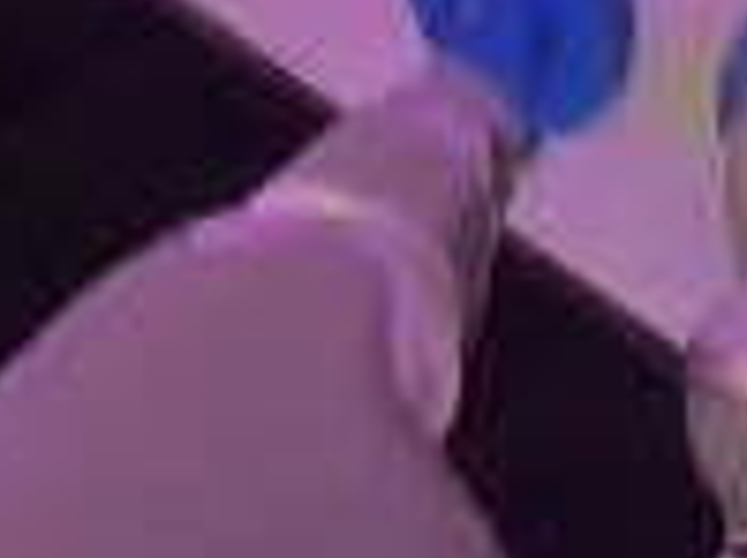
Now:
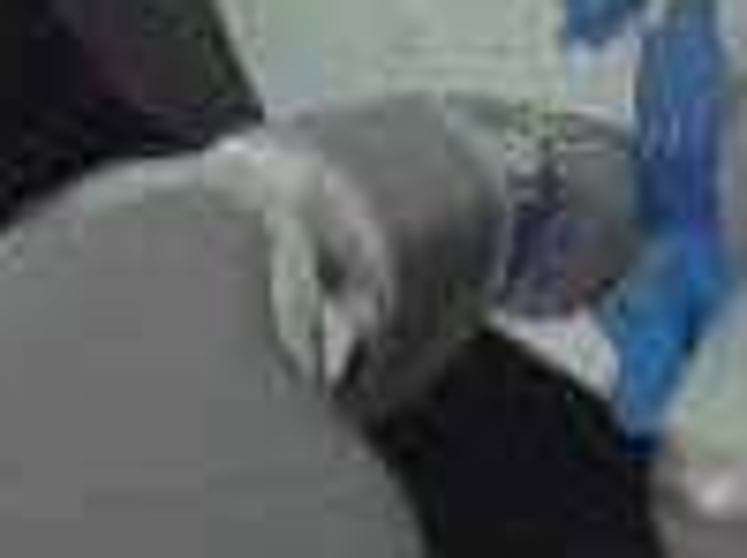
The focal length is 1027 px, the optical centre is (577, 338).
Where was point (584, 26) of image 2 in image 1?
out of view
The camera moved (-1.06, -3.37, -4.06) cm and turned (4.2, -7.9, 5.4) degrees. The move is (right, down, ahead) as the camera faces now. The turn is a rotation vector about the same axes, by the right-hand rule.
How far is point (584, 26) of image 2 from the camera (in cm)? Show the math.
Match in image 1: out of view, so can't triangulate
Depth by eye ≈ 19.8 cm
